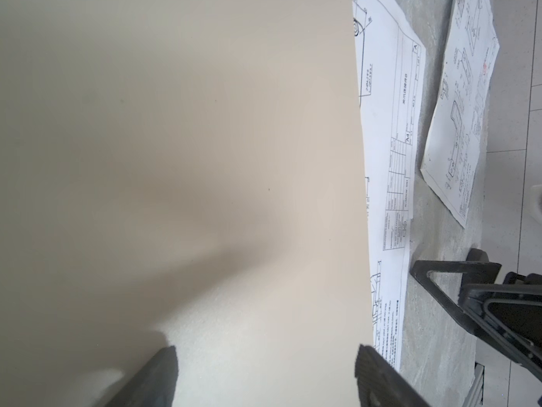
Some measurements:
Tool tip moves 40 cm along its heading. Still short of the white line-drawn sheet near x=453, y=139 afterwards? no
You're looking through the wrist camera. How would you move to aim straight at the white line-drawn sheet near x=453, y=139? right by 23.3 cm, up by 1.9 cm
